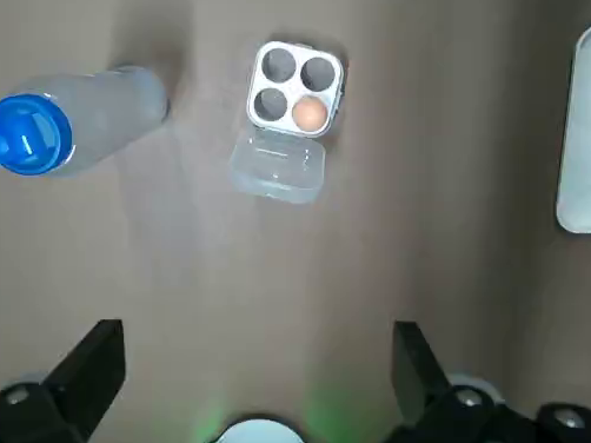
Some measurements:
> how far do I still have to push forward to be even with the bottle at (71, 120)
Something like 22.0 centimetres.
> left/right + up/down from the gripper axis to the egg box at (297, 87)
Move the gripper 1.5 centimetres to the right and 11.0 centimetres up.
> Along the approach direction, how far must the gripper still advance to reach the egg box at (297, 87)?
About 41.0 centimetres along the axis.
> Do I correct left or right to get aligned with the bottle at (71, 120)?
The bottle at (71, 120)? left.
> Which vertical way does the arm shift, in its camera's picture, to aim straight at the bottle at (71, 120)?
The answer is up.
